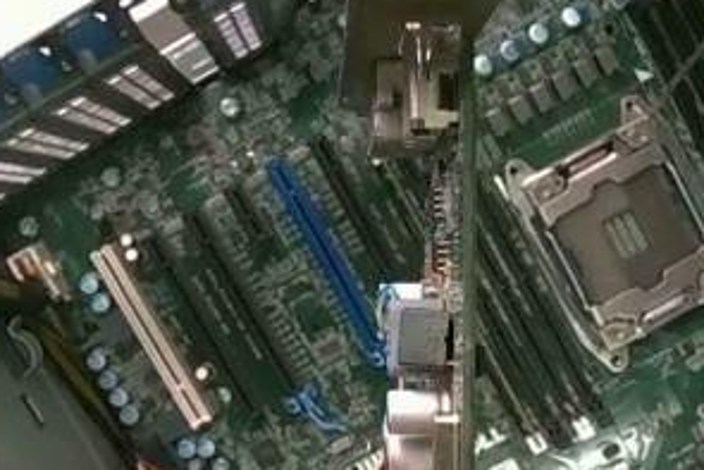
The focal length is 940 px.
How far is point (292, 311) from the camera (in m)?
0.41
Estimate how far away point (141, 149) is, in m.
0.40
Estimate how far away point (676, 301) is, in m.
0.40
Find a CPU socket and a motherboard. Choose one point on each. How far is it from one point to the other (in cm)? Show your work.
CPU socket: pixel (631, 256), depth ≈ 40.2 cm
Motherboard: pixel (678, 380), depth ≈ 41.1 cm
Offset across the image ≈ 5.9 cm
Depth offset = 41.1 - 40.2 = 0.9 cm
Straight-line distance = √(offset across the image² + depth offset²) = √(5.9² + 0.9²) = 6.0 cm
